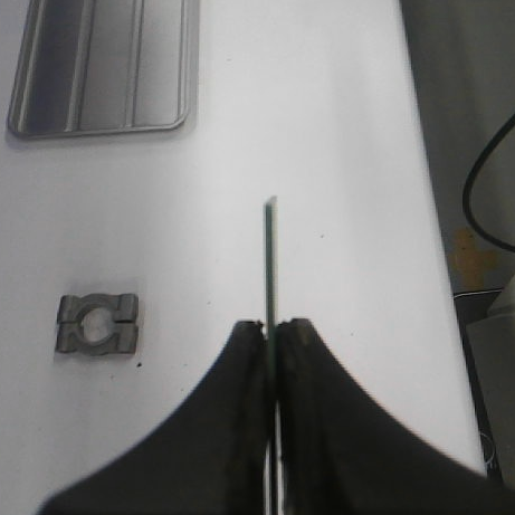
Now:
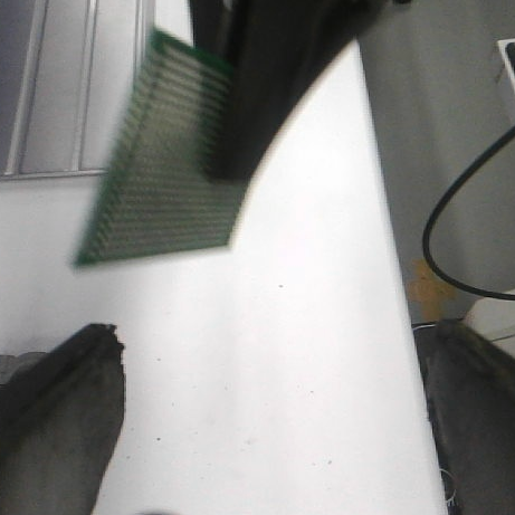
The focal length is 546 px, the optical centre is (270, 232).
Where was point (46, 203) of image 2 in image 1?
[103, 159]
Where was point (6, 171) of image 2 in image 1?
[66, 128]
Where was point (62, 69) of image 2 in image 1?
[114, 33]
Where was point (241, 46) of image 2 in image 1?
moved
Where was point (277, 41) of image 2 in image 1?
moved
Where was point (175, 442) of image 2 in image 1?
hidden
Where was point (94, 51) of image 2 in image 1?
[144, 15]
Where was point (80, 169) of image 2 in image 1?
[133, 125]
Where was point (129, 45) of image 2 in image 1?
[176, 8]
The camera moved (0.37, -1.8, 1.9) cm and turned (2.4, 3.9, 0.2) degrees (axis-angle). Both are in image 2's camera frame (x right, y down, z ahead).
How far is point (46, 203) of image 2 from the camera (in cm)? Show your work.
Same point in image 1: (103, 159)
Lens distortion: small
With the camera's turn undone = (103, 159) rotated by (-2.4, -3.9, -0.2) degrees = (62, 181)
Disparity in y = 181 − 203 = -22 px
Pixels from centre = 181 − 232 = -51 px
Depth = (focal length × move down − pixels from centre × move ahead) ÷ disparity = (546 × (-1.8) − (-51) × 1.9) ÷ (-22) = (-982.8 − (-96.9)) ÷ (-22) = -885.9 ÷ (-22) = 40.3 cm
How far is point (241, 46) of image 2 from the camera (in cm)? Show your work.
Same point in image 1: it moved, so can't triangulate
Depth ≈ 14.9 cm
